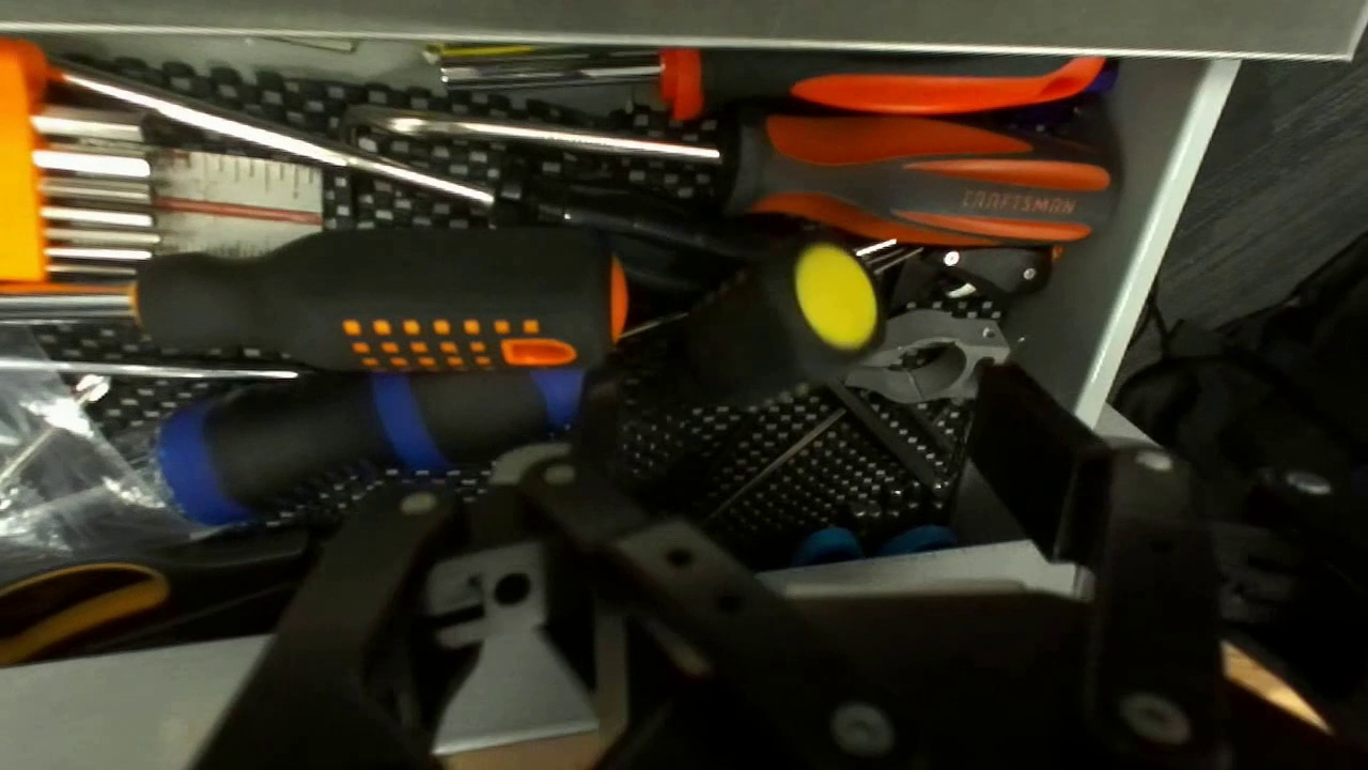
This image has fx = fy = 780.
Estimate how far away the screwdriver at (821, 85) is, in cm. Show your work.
Real size ≈ 15.5 cm
Edges: (442, 80), (1082, 90)
Size in the image = √((1082 − 442)² + (90 − 80)²) = 640 px
Depth = focal length × real size ÷ size in the image = 780 × 15.5 ÷ 640 = 18.9 cm
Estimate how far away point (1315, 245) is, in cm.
134.5
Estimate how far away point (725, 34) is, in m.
0.148
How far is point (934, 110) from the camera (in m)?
0.192
